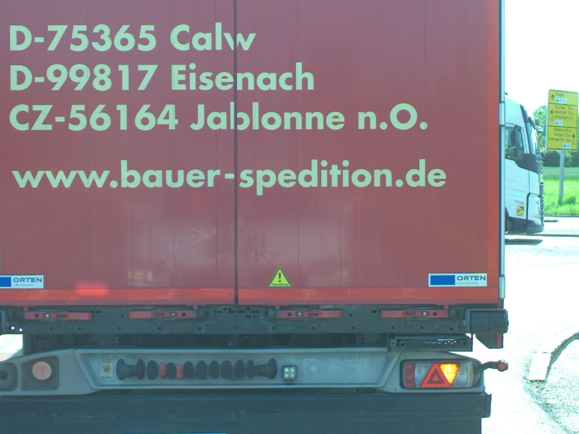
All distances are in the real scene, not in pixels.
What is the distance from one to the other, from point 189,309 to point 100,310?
1.38 ft

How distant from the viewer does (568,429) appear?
29.7 ft

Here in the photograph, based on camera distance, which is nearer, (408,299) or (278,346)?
(408,299)

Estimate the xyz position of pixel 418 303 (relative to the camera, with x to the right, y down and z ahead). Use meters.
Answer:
(0.60, 0.40, 6.46)

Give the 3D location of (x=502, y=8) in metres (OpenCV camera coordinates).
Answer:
(0.99, -0.97, 6.46)

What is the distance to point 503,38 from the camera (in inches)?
255

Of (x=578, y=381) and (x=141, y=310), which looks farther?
(x=578, y=381)

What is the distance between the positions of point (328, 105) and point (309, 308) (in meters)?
0.95

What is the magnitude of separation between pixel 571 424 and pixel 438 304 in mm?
3137

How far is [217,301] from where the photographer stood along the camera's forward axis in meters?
6.48

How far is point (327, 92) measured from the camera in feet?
21.8

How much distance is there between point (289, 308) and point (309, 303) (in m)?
0.10

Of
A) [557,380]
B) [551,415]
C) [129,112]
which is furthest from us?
[557,380]

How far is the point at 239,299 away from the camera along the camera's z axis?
646 centimetres

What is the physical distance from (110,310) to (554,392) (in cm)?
502

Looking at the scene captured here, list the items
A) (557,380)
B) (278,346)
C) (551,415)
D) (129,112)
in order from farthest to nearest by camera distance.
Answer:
1. (557,380)
2. (551,415)
3. (278,346)
4. (129,112)

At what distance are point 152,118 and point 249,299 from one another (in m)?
0.96

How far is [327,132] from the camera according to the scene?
670 centimetres

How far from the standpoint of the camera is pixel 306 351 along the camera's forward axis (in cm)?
869

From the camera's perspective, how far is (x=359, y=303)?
254 inches

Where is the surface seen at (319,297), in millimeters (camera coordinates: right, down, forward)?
(143, 379, 6527)

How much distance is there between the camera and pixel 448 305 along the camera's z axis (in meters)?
6.52

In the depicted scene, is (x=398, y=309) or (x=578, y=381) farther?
(x=578, y=381)
